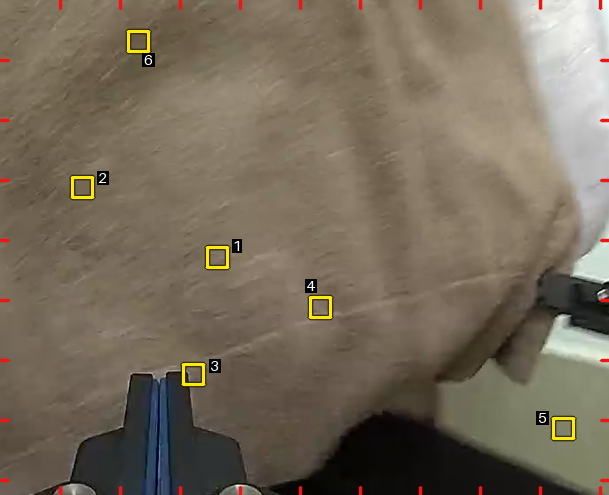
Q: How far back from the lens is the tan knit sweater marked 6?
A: The depth is 5.6 inches.
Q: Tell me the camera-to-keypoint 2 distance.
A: Its depth is about 5.3 inches.
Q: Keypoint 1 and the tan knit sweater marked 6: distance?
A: Straight line: 2.7 inches.
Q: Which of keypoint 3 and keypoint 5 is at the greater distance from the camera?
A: That would be keypoint 5.
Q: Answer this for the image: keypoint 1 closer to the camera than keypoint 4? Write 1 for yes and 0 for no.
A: 1
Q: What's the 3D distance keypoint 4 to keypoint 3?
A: Around 2.1 inches, point to point.
